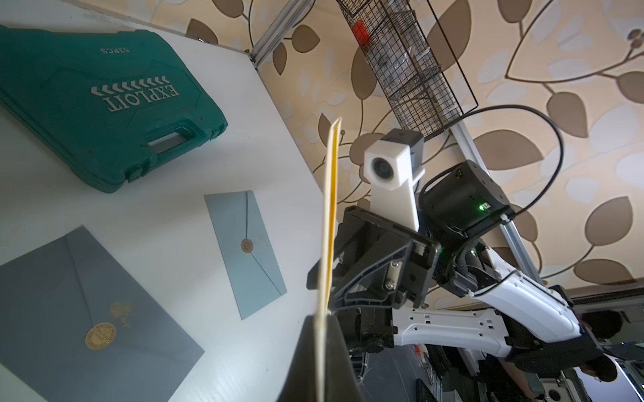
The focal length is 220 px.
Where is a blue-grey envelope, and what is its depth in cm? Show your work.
Location: (258, 285)
Edge pixels: (230, 193), (264, 306)
Apparent size = √((264 − 230)² + (306 − 193)²) = 118 px
Real size ≈ 21.7 cm
Depth = focal length × real size ÷ apparent size = 220 × 21.7 ÷ 118 = 40.5 cm
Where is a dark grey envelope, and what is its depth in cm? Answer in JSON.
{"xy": [68, 289], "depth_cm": 24.9}
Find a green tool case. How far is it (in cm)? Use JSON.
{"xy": [106, 95], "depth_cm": 30.4}
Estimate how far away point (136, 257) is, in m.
0.306
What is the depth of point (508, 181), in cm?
56.9
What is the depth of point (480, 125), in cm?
56.1
